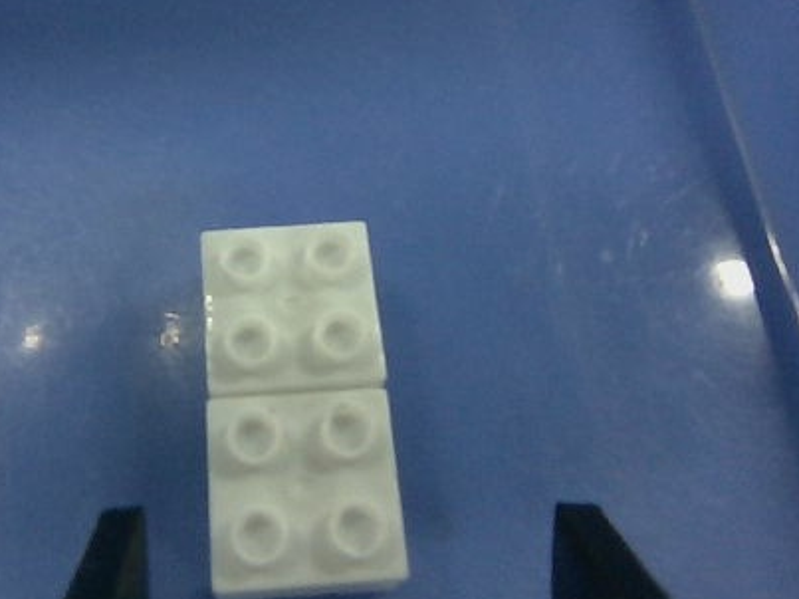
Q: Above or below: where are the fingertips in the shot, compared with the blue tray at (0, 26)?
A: The fingertips appear below the blue tray at (0, 26) in the shot.
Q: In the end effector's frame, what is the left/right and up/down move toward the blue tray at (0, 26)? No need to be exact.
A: The gripper should go 8 cm left and 10 cm up.
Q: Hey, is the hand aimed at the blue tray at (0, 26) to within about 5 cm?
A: no
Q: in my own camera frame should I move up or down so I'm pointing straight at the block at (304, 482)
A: Direction: up.
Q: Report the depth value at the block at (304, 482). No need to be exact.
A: I'd say 15 cm.
